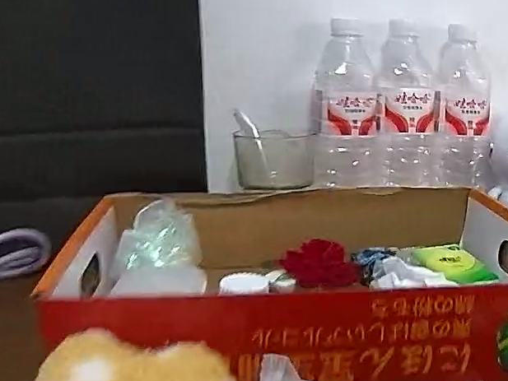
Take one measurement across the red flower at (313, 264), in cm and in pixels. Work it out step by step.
Actual span ≈ 6.1 cm
Edge pixels: (280, 264), (358, 264)
Span in pixels = 358 − 280 = 78 px
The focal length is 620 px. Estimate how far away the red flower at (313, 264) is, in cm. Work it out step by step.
Distance = focal length × actual span / span in pixels = 620 × 6.1 / 78 = 48.5 cm
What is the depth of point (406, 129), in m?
0.608
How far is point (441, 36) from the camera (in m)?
0.627
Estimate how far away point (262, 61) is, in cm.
62.7
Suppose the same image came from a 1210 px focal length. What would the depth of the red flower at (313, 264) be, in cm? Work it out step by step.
Distance = focal length × actual span / span in pixels = 1210 × 6.1 / 78 = 94.6 cm
